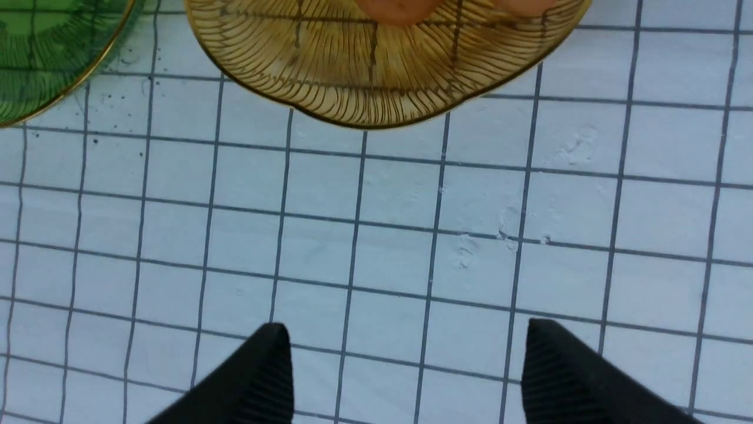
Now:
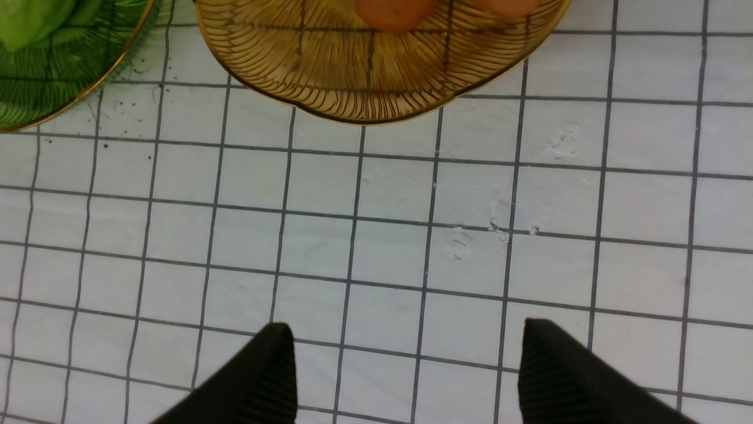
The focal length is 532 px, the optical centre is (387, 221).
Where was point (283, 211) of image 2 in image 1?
[282, 213]
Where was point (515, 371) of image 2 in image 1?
[520, 378]
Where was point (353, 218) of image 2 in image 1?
[354, 222]
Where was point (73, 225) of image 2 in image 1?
[65, 223]
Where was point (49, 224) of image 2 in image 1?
[40, 222]
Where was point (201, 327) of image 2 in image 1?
[199, 330]
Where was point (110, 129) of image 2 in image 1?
[99, 123]
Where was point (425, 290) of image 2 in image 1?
[429, 298]
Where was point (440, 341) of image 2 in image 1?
[444, 351]
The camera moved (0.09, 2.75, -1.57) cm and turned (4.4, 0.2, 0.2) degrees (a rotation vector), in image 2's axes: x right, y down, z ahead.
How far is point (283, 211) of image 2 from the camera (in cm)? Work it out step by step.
Match in image 1: (282, 213)
Lens distortion: small
With the camera's turn undone = (282, 213) rotated by (-4.4, -0.2, -0.2) degrees = (280, 254)
Disparity in y = 254 − 211 = 43 px
Pixels from centre = 254 − 221 = 33 px
Depth = (focal length × move down − pixels from centre × move ahead) ÷ disparity = (532 × 2.75 − 33 × (-1.57)) ÷ 43 = (1463 − (-51.81)) ÷ 43 = 1514.81 ÷ 43 = 35.2 cm
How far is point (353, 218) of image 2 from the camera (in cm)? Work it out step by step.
Match in image 1: (354, 222)
Lens distortion: small
With the camera's turn undone = (354, 222) rotated by (-4.4, -0.2, -0.2) degrees = (352, 263)
Disparity in y = 263 − 218 = 45 px
Pixels from centre = 263 − 221 = 42 px
Depth = (focal length × move down − pixels from centre × move ahead) ÷ disparity = (532 × 2.75 − 42 × (-1.57)) ÷ 45 = (1463 − (-65.94)) ÷ 45 = 1528.94 ÷ 45 = 34.0 cm
